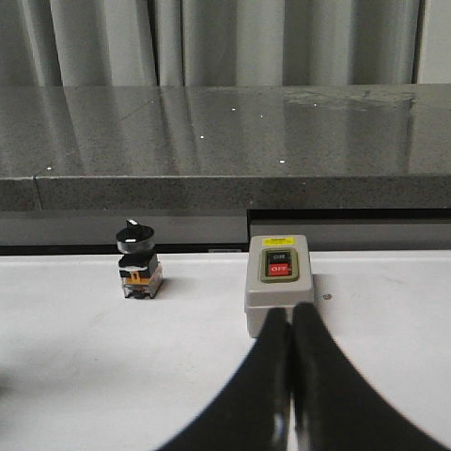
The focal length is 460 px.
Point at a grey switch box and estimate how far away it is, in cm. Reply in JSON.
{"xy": [278, 272], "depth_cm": 41.1}
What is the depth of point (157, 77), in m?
1.073
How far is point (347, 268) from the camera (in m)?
0.520
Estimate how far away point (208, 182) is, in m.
0.513
